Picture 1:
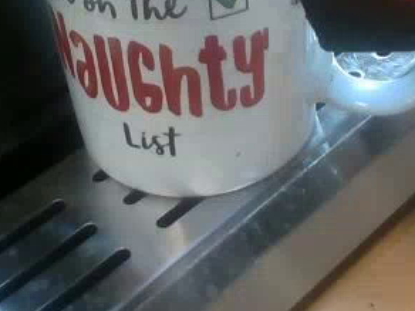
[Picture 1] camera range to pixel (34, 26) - 12.4 inches.
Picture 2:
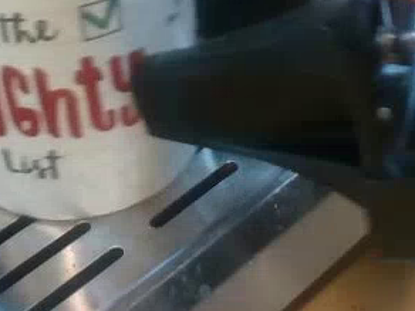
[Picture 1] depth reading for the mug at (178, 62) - 9.0 inches.
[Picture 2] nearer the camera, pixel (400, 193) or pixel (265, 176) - Pixel (400, 193).
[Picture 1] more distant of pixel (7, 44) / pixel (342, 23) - Pixel (7, 44).
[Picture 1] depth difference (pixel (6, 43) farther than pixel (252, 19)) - 3.3 inches.
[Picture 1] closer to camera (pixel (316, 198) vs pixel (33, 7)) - Pixel (316, 198).
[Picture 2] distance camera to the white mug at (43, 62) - 8.7 inches.
